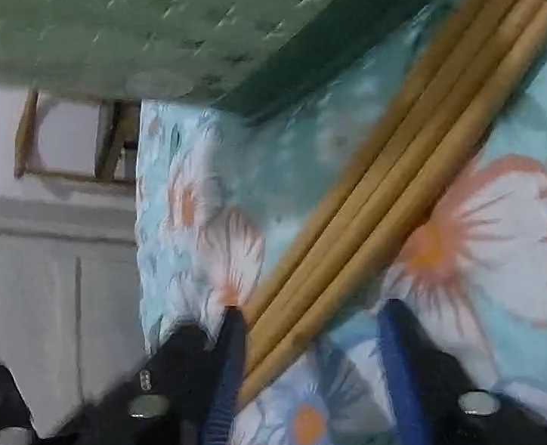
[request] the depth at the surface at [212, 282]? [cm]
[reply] 21
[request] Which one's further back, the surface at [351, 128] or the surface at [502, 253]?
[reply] surface at [351, 128]
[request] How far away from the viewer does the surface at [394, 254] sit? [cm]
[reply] 12
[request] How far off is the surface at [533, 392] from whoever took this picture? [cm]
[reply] 8
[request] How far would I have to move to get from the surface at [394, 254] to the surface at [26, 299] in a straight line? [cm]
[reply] 177
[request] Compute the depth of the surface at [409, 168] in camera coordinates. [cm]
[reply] 11
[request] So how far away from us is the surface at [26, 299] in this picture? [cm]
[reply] 157
